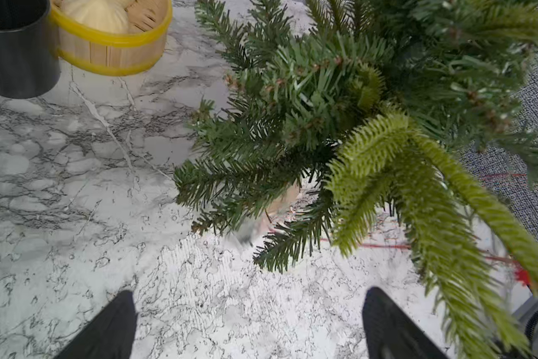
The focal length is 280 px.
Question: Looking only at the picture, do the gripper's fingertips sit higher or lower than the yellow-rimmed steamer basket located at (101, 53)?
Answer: lower

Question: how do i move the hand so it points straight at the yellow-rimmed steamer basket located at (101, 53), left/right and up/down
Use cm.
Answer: 17.4 centimetres to the left, 2.2 centimetres up

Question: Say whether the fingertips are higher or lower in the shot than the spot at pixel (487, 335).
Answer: higher

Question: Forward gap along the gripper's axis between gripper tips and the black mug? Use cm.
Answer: about 21.0 centimetres

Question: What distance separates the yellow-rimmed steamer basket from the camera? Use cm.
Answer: about 34.6 centimetres

